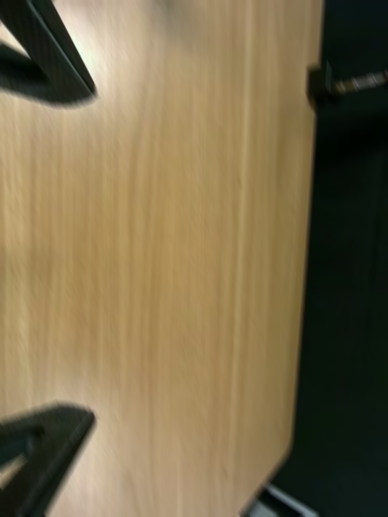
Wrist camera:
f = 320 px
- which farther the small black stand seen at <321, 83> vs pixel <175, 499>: the small black stand seen at <321, 83>
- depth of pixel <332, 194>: 26 in
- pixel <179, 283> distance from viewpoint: 13 in
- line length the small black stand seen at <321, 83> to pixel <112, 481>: 24 in
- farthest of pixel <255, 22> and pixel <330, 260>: pixel <330, 260>
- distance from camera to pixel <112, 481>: 11 in
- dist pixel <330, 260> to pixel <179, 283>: 18 in
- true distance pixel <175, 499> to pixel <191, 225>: 13 in
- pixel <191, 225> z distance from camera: 13 in
